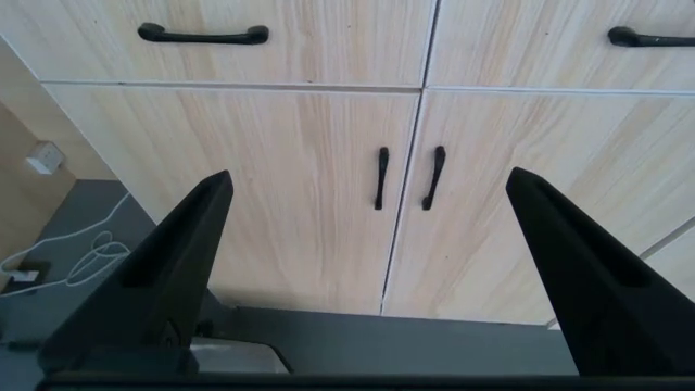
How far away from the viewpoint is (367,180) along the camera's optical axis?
56.5cm

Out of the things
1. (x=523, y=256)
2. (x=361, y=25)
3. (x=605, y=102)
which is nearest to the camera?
(x=361, y=25)

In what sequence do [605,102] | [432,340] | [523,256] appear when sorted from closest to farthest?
[605,102] → [523,256] → [432,340]

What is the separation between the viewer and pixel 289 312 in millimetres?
1105

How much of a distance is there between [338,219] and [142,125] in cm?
35.5

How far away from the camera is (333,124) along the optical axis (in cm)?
46.4

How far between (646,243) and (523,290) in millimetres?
320

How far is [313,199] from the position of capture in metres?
0.61

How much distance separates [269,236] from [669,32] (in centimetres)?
67.0

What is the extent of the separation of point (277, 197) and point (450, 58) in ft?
1.18

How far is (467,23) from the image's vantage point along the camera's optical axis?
35.0 centimetres

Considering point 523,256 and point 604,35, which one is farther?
point 523,256

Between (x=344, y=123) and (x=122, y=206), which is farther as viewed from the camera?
(x=122, y=206)

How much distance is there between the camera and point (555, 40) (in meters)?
0.37

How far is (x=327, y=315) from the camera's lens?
42.65 inches

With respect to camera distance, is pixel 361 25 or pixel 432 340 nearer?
pixel 361 25

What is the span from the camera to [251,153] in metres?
0.52

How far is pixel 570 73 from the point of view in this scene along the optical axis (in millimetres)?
403

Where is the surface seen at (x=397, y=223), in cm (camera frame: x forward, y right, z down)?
(67.6, 9.8, 5.4)

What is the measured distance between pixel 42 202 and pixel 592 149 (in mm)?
1648

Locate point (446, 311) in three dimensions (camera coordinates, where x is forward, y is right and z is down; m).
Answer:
(1.162, 0.329, 0.382)

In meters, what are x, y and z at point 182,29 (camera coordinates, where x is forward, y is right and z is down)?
(0.358, -0.166, -0.168)

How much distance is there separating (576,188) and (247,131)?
53.5 centimetres
